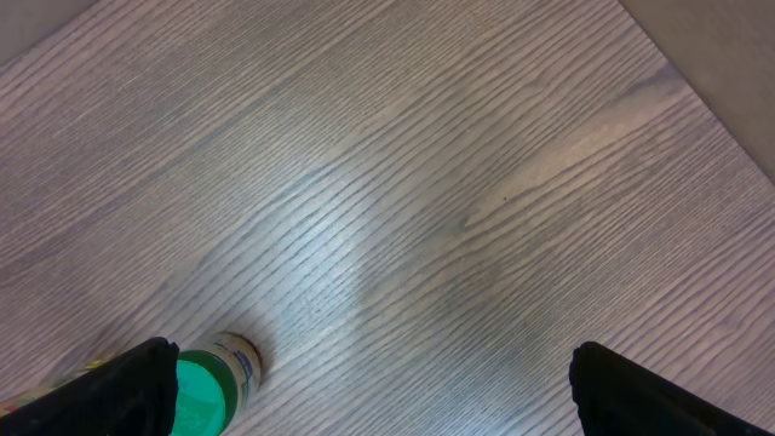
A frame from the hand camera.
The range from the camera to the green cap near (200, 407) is 263 millimetres.
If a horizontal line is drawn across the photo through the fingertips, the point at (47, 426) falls below it.
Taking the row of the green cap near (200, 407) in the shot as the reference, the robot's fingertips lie above it.
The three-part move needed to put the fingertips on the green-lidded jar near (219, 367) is 116 millimetres to the left, 139 millimetres down and 133 millimetres forward.
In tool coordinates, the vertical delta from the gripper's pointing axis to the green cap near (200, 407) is 155 millimetres down.
